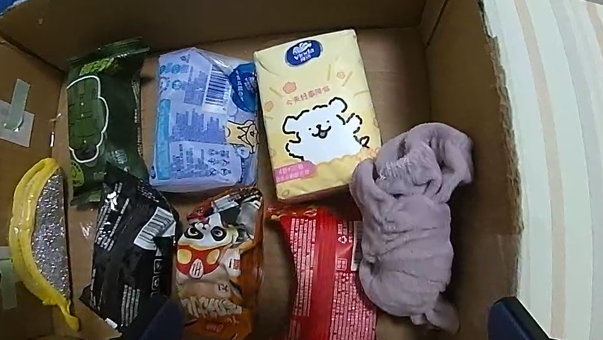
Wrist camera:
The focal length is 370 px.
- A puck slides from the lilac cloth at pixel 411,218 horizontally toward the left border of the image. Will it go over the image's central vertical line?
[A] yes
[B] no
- A
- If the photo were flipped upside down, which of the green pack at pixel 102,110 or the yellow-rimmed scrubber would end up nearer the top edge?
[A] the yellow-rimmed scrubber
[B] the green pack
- A
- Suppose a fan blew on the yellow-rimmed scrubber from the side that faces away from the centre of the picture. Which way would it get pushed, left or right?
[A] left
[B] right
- B
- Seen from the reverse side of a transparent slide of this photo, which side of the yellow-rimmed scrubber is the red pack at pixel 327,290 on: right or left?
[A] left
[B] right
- A
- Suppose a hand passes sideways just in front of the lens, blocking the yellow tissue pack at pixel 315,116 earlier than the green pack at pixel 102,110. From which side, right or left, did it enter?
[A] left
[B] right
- B
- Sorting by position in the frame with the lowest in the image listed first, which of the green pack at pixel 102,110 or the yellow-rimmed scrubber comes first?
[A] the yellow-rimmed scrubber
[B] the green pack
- A
